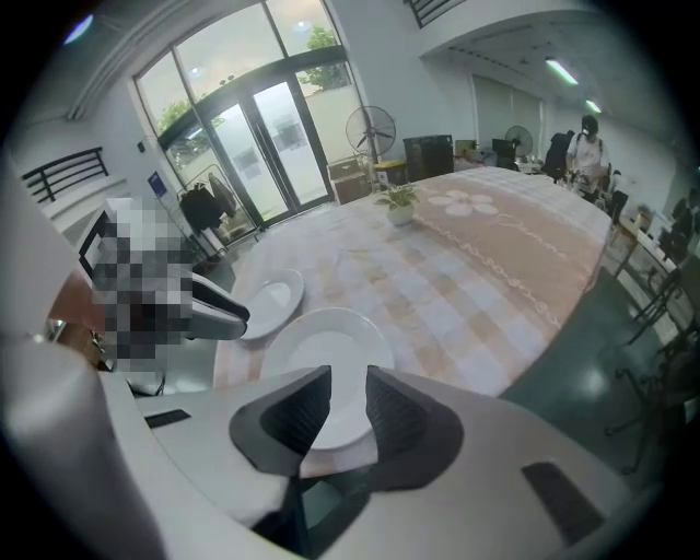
**Tell me how far into the scene point x=202, y=294 sits, measured from the camera.
[A] 8.6 cm
[B] 31.8 cm
[C] 16.6 cm
[D] 4.5 cm**
[C] 16.6 cm

**From point x=501, y=256, how far is the small potted plant @ x=396, y=203?
[A] 20.3 cm
[B] 92.7 cm
[C] 55.9 cm
[D] 33.6 cm**
[A] 20.3 cm

**Camera distance of the small potted plant @ x=396, y=203?
[A] 28.4 cm
[B] 59.9 cm
[C] 126.2 cm
[D] 13.5 cm**
[A] 28.4 cm

**In terms of distance from the camera, does point x=279, y=264 exceed point x=501, y=256?
[A] Yes
[B] No**
[A] Yes

**What's the distance from my viewpoint to point x=481, y=201?
[A] 32.6 cm
[B] 18.4 cm**
[A] 32.6 cm

